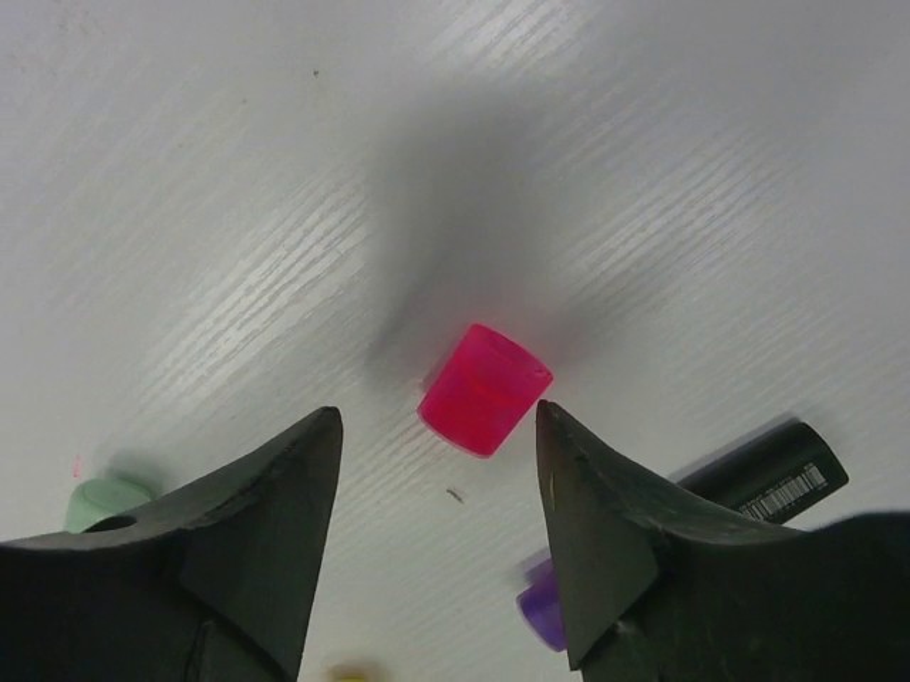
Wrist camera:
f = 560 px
(1) Horizontal alignment with the pink cap at (x=484, y=390) requires moving which way, left or right?
Solution: Right.
